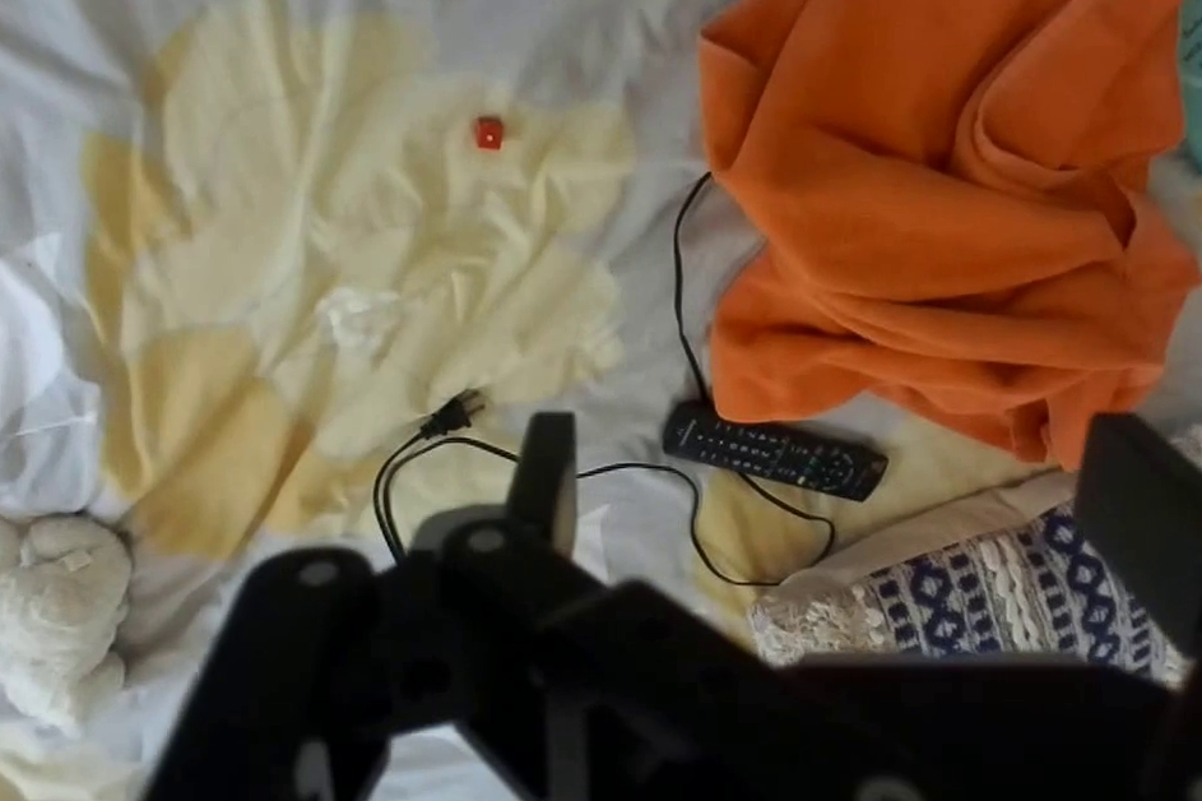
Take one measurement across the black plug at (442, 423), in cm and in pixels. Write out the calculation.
Physical size: about 5.4 cm
Edge pixels: (419, 438), (481, 399)
Size in the image = sqrt((481 - 419)^2 + (438 - 399)^2) = 73 px
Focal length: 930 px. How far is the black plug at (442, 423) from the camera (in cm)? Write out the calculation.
Depth = focal length * physical size / size in the image = 930 * 5.4 / 73 = 68.8 cm
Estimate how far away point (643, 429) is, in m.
0.763
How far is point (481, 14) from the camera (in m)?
0.575
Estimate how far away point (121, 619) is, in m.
0.721
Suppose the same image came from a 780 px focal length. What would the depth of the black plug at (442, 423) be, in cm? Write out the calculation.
Depth = focal length * physical size / size in the image = 780 * 5.4 / 73 = 57.7 cm
